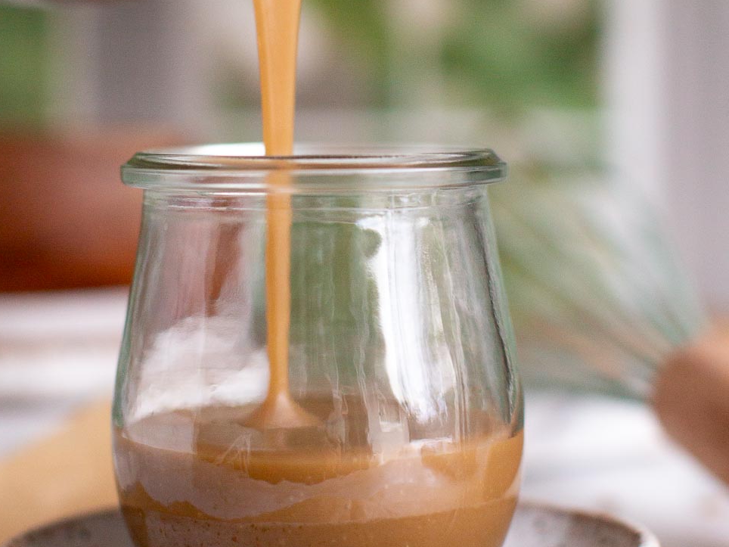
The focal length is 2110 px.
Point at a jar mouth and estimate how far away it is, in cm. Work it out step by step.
Pixel: (312, 167)
Edge pixels: (122, 171), (503, 167)
Size in pixels = √((503 − 122)² + (171 − 167)²) = 381 px
Real size ≈ 6.8 cm
Depth = focal length × real size / size in pixels = 2110 × 6.8 / 381 = 37.7 cm
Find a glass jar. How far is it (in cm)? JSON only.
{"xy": [335, 383], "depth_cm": 36.9}
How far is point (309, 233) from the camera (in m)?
0.378
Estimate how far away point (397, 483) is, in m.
0.367
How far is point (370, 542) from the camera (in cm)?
36.6
